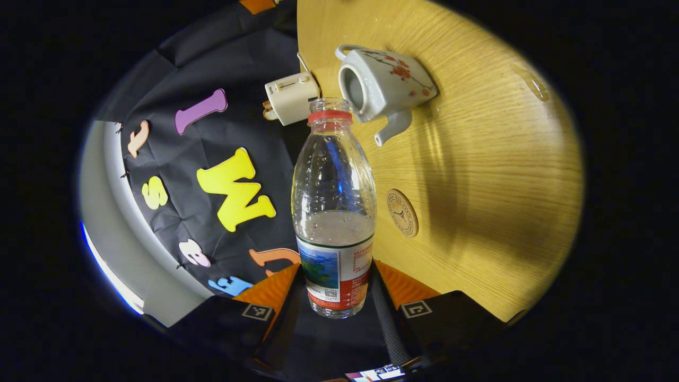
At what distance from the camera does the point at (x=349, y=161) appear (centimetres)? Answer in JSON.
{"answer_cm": 9.7}
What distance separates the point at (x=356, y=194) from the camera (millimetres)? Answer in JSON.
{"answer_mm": 98}
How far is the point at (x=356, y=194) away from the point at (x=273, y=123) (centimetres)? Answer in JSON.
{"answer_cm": 61.7}
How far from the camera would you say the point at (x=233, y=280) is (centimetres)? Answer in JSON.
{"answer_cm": 74.3}
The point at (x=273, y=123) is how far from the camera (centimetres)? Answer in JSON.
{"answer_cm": 56.4}
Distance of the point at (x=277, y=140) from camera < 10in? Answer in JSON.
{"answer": false}
